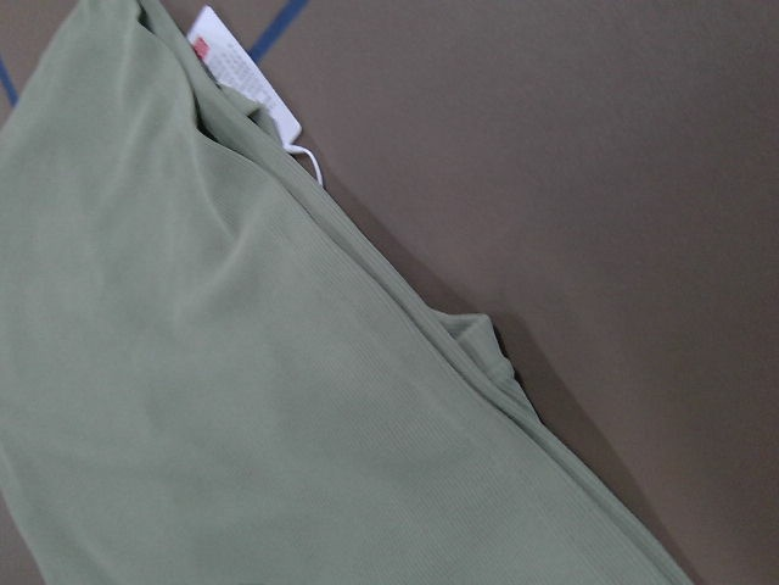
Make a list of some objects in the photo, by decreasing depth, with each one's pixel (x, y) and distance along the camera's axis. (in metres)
white price tag: [211, 40]; 0.308 m
green ribbed garment: [209, 374]; 0.307 m

